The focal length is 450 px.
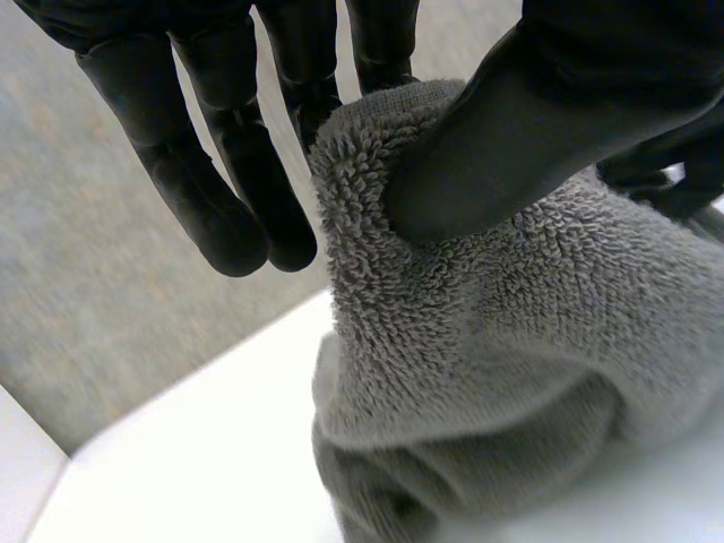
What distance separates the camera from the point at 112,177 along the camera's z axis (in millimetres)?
664

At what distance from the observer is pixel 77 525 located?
0.490 meters

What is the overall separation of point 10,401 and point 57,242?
0.242m

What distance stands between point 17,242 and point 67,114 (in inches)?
7.81

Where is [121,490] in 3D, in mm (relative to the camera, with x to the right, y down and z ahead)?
(-281, 251, 512)

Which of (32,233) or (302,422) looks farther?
(32,233)

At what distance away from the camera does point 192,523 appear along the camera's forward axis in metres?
0.407

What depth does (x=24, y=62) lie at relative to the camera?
1.992 feet

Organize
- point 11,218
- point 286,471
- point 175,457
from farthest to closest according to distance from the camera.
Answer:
1. point 11,218
2. point 175,457
3. point 286,471

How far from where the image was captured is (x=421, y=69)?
79.9cm

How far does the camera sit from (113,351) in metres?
0.702

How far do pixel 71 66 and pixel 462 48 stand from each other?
641mm

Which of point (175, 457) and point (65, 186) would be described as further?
point (65, 186)

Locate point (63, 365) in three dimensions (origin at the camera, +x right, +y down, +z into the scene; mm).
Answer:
(-463, 141, 681)

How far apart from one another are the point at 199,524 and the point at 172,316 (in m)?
0.395

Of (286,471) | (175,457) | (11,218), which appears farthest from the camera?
(11,218)

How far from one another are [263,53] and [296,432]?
1.906ft

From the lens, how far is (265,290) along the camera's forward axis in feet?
2.520

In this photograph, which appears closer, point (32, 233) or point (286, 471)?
point (286, 471)

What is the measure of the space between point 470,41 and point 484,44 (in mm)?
32

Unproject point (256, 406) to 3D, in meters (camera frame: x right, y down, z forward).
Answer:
(-0.133, 0.164, 0.553)

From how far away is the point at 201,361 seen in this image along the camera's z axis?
2.457ft

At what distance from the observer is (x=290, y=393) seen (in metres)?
0.547
